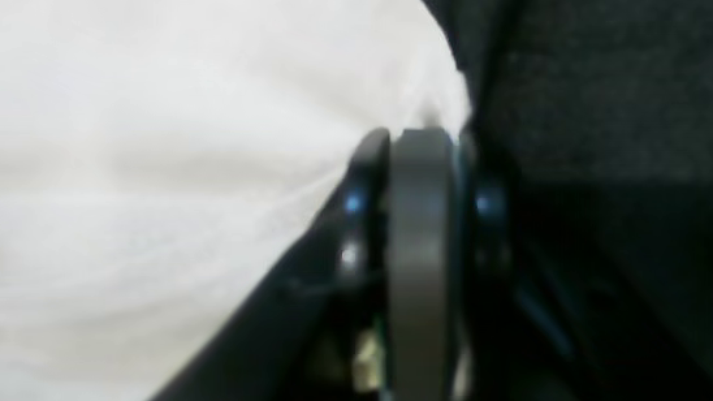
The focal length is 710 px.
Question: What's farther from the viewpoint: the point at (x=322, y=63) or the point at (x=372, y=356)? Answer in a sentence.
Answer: Of the point at (x=322, y=63) and the point at (x=372, y=356), the camera is farther from the point at (x=322, y=63).

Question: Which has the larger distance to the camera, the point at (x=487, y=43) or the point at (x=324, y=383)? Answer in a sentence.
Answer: Comparing how far the point at (x=487, y=43) and the point at (x=324, y=383) are from the camera, the farther is the point at (x=487, y=43).

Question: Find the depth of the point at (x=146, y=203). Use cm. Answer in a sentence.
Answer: As far as I can tell, the point at (x=146, y=203) is 12.8 cm from the camera.

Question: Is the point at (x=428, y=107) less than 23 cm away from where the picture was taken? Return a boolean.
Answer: true

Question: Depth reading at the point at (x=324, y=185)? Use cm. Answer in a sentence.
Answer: Seen from the camera, the point at (x=324, y=185) lies at a depth of 11.7 cm.

